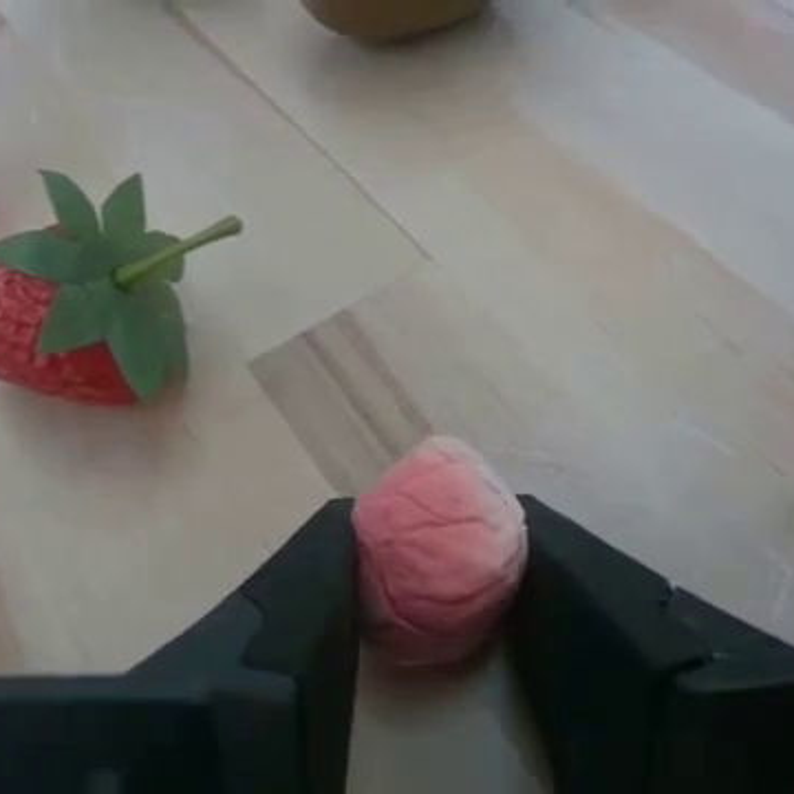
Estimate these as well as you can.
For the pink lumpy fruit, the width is 2.5 centimetres.
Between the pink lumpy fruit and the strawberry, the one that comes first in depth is the pink lumpy fruit.
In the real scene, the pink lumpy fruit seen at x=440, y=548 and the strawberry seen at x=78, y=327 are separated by 6.8 centimetres, point to point.
